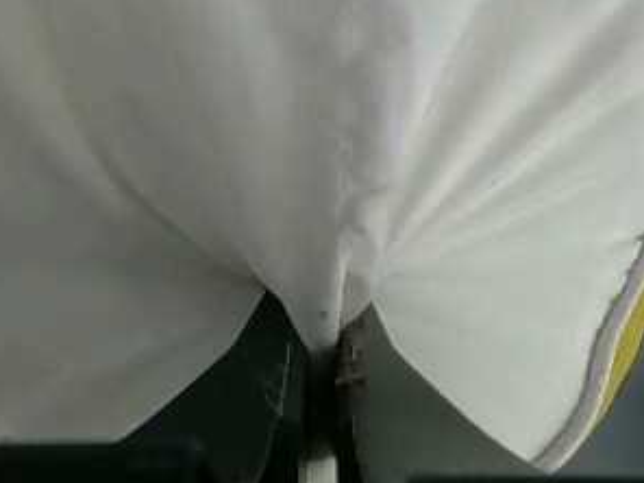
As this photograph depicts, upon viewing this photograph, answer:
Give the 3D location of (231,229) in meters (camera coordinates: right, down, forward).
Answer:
(-0.014, -0.002, 0.133)

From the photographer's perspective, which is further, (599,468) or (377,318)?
(377,318)

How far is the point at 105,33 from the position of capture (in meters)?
0.145

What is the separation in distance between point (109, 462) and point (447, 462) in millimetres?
14

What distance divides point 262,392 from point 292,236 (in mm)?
35

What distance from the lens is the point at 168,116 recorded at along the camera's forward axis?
139 mm

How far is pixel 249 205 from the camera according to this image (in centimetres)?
12.9

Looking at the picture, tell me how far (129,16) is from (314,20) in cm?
3.3

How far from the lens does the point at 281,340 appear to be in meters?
0.113

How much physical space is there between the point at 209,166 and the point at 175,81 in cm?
1.6

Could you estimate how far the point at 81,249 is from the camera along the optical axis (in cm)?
15.6

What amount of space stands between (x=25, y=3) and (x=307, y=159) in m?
0.066

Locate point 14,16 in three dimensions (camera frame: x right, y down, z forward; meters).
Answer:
(-0.057, -0.042, 0.154)

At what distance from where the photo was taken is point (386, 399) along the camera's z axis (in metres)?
0.093

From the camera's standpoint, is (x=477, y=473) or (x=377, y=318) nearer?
(x=477, y=473)

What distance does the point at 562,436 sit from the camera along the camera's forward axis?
0.176m

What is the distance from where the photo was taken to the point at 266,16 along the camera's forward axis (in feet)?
0.435

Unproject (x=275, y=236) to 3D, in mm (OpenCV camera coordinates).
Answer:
(-7, -1, 126)

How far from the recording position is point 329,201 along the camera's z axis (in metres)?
0.126
